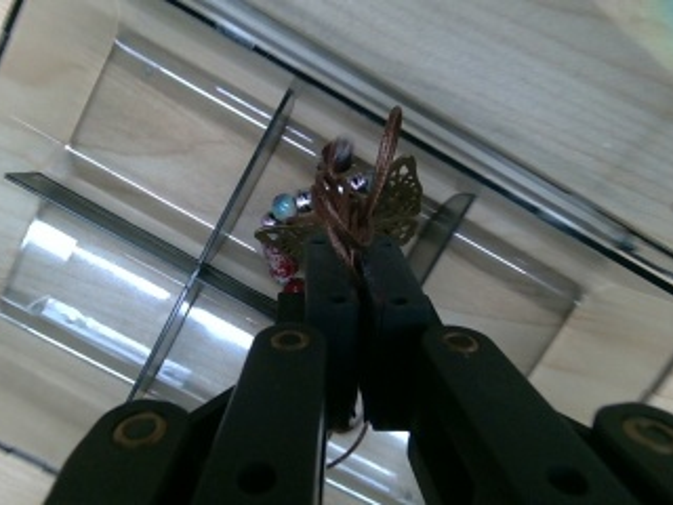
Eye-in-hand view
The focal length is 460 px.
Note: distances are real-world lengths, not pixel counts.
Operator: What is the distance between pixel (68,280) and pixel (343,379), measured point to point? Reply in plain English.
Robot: roughly 121 mm
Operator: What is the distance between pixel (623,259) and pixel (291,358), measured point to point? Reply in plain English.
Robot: roughly 142 mm
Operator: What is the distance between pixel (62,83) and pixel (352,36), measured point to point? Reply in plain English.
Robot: roughly 96 mm
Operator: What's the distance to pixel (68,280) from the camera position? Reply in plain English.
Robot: Looks like 155 mm.
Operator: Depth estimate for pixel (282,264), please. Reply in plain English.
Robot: Around 144 mm.
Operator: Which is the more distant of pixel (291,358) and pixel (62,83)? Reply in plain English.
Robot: I think pixel (62,83).
